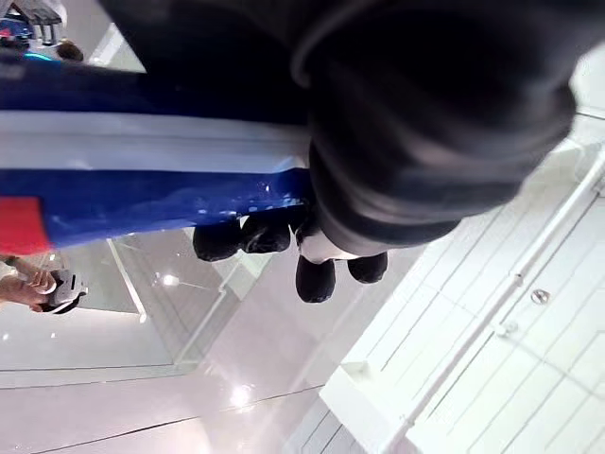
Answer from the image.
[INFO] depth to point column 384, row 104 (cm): 6
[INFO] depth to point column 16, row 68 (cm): 7
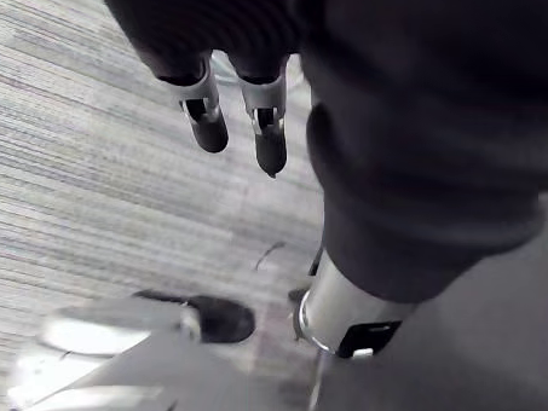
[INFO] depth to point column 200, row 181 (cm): 61
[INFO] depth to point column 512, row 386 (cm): 18
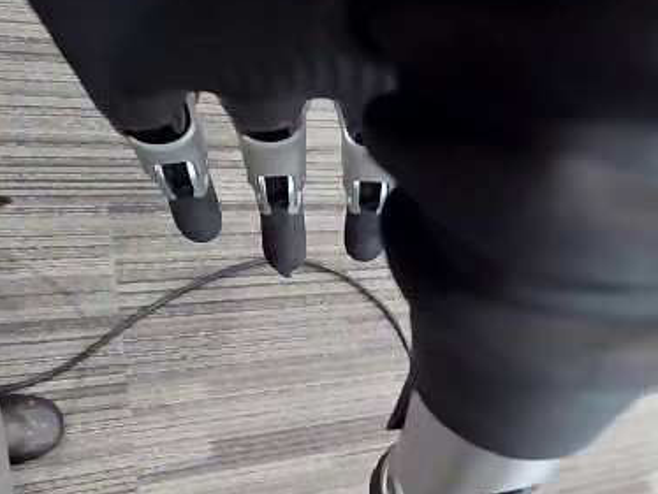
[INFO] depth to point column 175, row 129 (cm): 14
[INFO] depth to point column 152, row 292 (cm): 59
